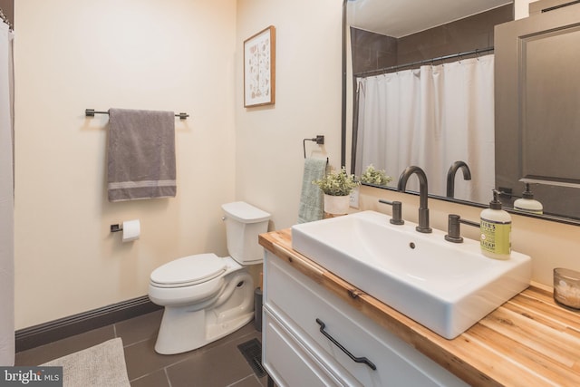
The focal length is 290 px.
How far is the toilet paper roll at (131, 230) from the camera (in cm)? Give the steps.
Opposite edges: (131, 220), (131, 241)
Physical span: about 14.1 cm
Apparent span = 241 - 220 = 21 px
Distance from the camera = focal length * physical span / apparent span = 290 * 14.1 / 21 = 194.7 cm
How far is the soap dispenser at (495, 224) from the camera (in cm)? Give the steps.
Opposite edges: (495, 189), (495, 259)
Physical span: about 18.7 cm
Apparent span = 259 - 189 = 70 px
Distance from the camera = focal length * physical span / apparent span = 290 * 18.7 / 70 = 77.5 cm
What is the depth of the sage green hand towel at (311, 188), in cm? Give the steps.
Opposite edges: (314, 156), (309, 222)
Physical span: about 34.3 cm
Apparent span = sqrt((314 - 309)^2 + (222 - 156)^2) = 66 px
Distance from the camera = focal length * physical span / apparent span = 290 * 34.3 / 66 = 150.7 cm
